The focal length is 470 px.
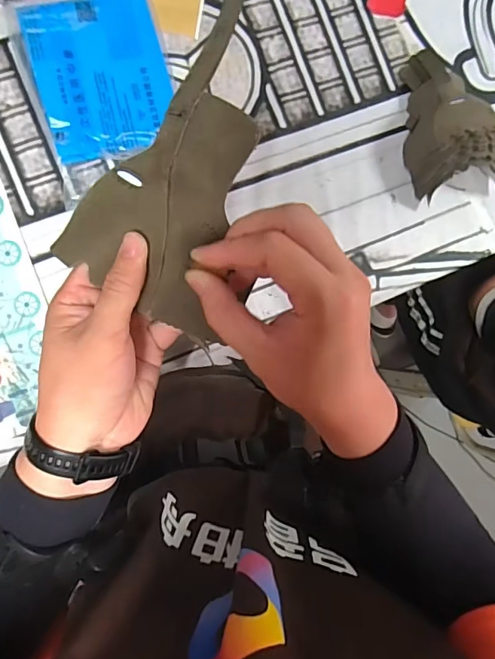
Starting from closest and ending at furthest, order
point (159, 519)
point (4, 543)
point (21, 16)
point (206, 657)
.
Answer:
1. point (206, 657)
2. point (4, 543)
3. point (159, 519)
4. point (21, 16)

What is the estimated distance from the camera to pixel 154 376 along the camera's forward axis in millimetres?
315

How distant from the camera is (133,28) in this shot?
76.8 cm

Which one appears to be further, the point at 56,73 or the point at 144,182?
the point at 56,73

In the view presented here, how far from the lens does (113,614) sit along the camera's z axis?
0.268 metres

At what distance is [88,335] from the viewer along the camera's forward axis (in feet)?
0.865

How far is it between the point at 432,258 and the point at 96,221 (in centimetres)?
73.3

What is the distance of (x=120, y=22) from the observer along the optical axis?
0.763 metres

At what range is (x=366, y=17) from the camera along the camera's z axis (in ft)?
2.818

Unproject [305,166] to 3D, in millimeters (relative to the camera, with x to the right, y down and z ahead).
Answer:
(104, -293, 840)

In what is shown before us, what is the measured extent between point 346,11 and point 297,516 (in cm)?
88.4

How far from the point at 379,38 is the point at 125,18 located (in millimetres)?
454

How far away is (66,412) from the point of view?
0.861ft

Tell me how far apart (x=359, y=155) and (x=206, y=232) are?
64.3 cm

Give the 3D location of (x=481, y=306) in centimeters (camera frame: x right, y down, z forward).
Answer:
(44.6, -4.5, 90.6)

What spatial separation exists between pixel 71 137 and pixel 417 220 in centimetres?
61.3

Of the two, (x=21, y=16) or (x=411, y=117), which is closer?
(x=21, y=16)

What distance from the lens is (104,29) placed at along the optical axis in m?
0.758

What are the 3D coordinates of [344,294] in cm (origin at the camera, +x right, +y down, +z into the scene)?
(5.0, -1.8, 24.2)

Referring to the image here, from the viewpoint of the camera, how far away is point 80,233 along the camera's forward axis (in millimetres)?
297

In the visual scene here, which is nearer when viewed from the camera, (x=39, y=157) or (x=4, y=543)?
(x=4, y=543)

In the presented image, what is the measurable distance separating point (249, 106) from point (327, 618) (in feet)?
2.545

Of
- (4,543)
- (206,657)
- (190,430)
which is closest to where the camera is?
(206,657)
